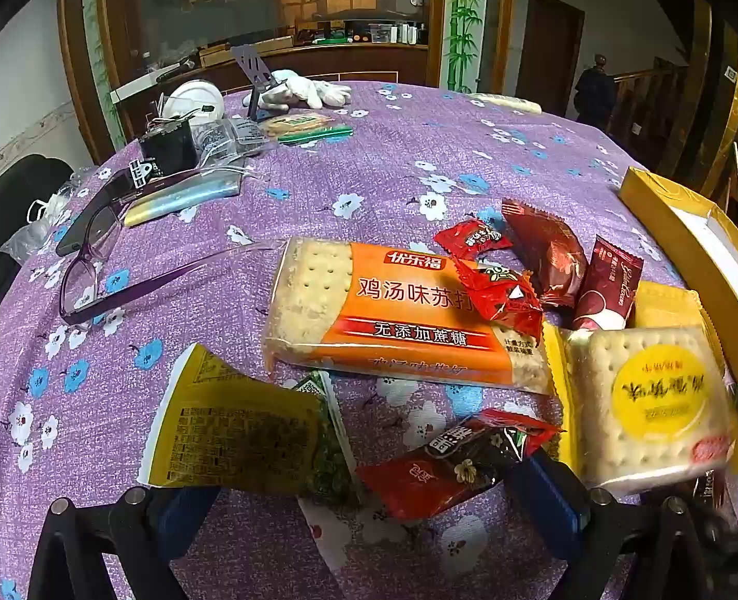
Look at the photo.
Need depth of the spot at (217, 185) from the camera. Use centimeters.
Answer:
22.4 centimeters
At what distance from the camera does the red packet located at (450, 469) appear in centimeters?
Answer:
7.6 centimeters
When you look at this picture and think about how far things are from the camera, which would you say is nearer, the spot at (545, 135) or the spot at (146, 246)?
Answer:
the spot at (146, 246)
